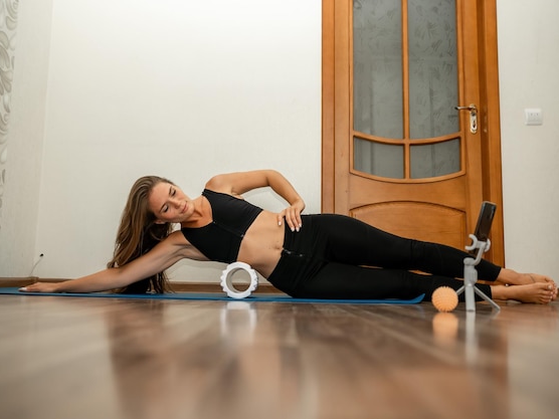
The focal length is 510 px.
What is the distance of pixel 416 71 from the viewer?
3.23m

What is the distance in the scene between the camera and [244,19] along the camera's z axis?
126 inches

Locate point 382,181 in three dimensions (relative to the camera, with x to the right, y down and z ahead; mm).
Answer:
(625, -171, 3117)

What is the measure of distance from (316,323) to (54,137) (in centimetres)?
272

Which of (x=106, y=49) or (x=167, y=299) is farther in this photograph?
(x=106, y=49)

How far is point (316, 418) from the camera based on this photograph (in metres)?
0.23

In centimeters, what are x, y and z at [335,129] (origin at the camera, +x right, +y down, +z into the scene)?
(34, -49, 313)

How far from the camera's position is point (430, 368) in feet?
1.27

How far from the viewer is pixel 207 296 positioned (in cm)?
212

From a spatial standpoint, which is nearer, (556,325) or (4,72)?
(556,325)

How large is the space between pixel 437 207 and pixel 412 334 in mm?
2473

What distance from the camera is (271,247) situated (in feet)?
6.80

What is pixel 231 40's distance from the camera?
318cm

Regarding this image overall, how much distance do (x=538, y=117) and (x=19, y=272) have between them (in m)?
3.16

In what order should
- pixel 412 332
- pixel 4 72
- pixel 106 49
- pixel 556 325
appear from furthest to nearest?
pixel 106 49 → pixel 4 72 → pixel 556 325 → pixel 412 332

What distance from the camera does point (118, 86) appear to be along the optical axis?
316 centimetres

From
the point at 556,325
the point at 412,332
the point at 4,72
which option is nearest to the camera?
the point at 412,332

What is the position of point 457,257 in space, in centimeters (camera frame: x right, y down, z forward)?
(70, 19, 203)

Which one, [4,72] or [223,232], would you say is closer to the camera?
[223,232]

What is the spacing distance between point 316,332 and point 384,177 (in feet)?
8.28

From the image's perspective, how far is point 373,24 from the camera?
10.7ft

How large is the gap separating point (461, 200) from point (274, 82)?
1.33m

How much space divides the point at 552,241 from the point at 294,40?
6.41 feet
